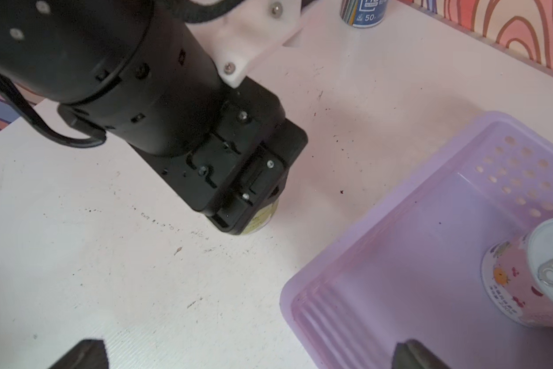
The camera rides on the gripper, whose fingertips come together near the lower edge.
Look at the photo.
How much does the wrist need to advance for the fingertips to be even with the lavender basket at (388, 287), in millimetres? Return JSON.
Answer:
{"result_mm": 159}
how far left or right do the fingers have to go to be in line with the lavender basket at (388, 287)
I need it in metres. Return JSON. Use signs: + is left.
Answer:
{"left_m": -0.130}
